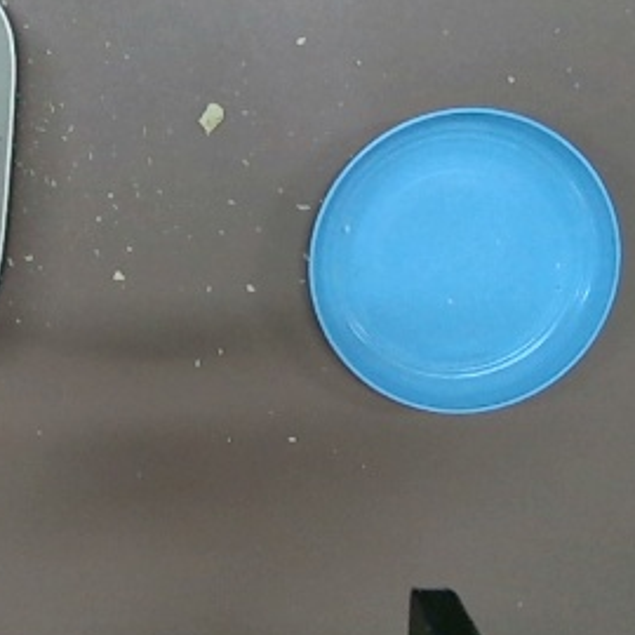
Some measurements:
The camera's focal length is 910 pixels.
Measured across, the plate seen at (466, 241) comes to 7.7 inches.
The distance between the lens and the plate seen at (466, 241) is 23.4 inches.
